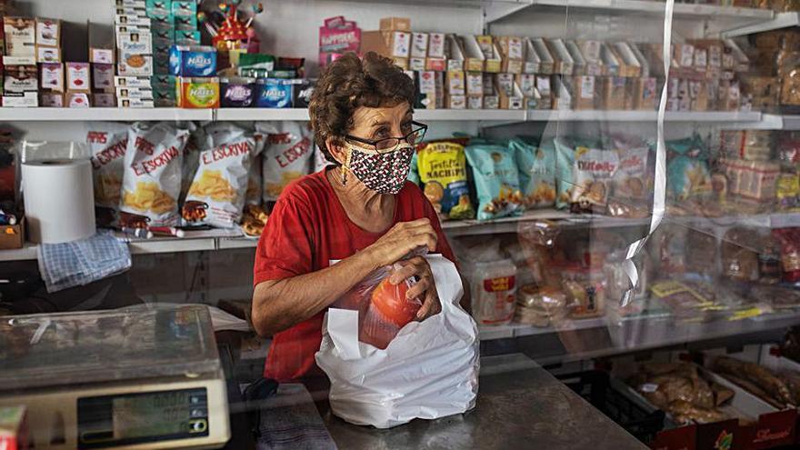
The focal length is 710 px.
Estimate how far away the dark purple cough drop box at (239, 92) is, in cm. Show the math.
Edge pixels: (220, 92), (254, 92)
Real size ≈ 10.7 cm
Apparent size = 254 - 220 = 34 px
Distance = focal length · real size / apparent size = 710 · 10.7 / 34 = 223.4 cm
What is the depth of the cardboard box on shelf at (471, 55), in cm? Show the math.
Edge pixels: (471, 35), (475, 71)
Real size ≈ 13.4 cm
Apparent size = √((475 - 471)² + (71 - 35)²) = 36 px
Distance = focal length · real size / apparent size = 710 · 13.4 / 36 = 264.3 cm
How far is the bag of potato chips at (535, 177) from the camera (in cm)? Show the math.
Edge pixels: (522, 139), (540, 208)
Real size ≈ 27.0 cm
Apparent size = √((540 - 522)² + (208 - 139)²) = 71 px
Distance = focal length · real size / apparent size = 710 · 27.0 / 71 = 270.0 cm
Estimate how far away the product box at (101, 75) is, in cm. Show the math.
Edge pixels: (104, 63), (104, 91)
Real size ≈ 8.1 cm
Apparent size = 91 - 63 = 28 px
Distance = focal length · real size / apparent size = 710 · 8.1 / 28 = 205.4 cm
